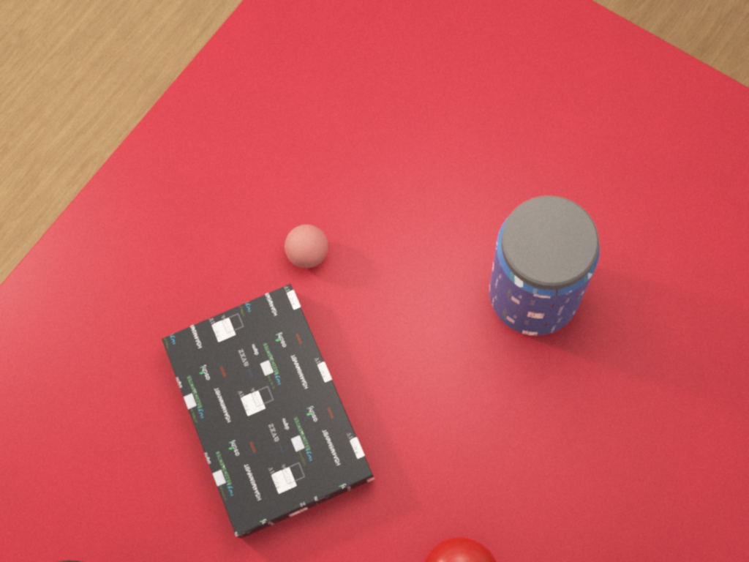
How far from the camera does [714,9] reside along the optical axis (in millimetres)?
2164

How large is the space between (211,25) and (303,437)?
58.09 inches

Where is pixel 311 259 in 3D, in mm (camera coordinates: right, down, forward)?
(-61, -21, 1002)

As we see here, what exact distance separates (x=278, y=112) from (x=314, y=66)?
65 mm

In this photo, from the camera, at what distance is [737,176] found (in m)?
1.038

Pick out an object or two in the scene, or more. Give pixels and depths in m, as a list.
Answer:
- ball (306, 246): 0.996 m

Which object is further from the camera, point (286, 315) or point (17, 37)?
point (17, 37)

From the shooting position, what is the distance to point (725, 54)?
213.0 cm

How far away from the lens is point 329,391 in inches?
37.90

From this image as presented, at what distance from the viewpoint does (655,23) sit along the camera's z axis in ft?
7.092

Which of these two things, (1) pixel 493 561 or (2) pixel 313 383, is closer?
(1) pixel 493 561

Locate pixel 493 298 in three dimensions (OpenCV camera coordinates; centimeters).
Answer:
(11.3, 1.6, 98.1)

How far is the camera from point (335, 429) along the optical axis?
951 millimetres

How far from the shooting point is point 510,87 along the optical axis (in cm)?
108.4

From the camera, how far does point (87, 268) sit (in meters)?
1.046

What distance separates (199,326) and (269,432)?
12.5 cm

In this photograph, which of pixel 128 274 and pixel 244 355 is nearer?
pixel 244 355

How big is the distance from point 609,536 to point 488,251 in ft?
0.967
